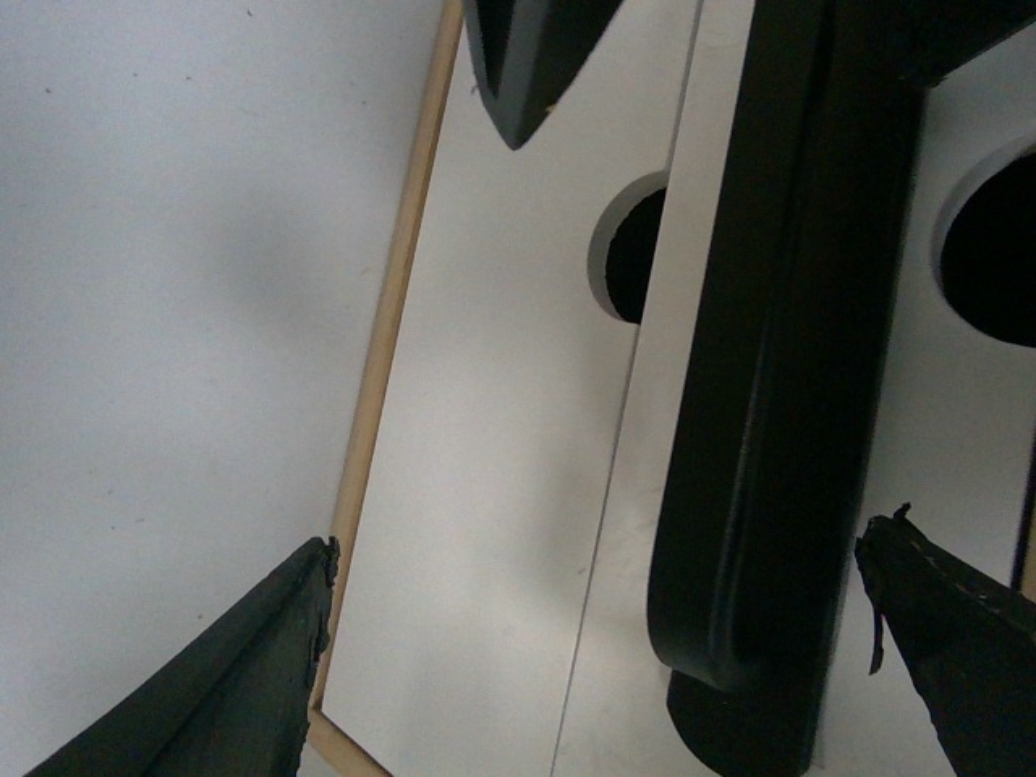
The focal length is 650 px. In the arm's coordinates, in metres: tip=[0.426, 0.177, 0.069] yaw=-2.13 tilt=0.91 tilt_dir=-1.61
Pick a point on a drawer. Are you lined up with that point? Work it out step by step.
Drawer: pixel (923, 439)
Spot straight below the gripper: (164, 418)
Gap right in the picture ≈ 0.053 m
Gap up in the picture ≈ 0.014 m, ignoring height (the point only appears below the landing spot because of the viewpoint)
Picture right, in the arm's axes = (cos(yaw), sin(yaw)) = (cos(-2.13), sin(-2.13)) = (-0.531, -0.848)
Picture up, in the arm's axes = (-sin(yaw), cos(yaw)) = (0.848, -0.531)
Move = gap right * picture right + gap up * picture up = 0.053 * (-0.531, -0.848) + 0.014 * (0.848, -0.531) = (-0.016, -0.052) m
Target = tip + move = (0.426, 0.177) + (-0.016, -0.052) = (0.410, 0.125) m
Distance to move = sqrt((-0.016)^2 + (-0.052)^2) = 0.054 m
Lined up (within 0.02 m)? 0.054 >= 0.02, so no
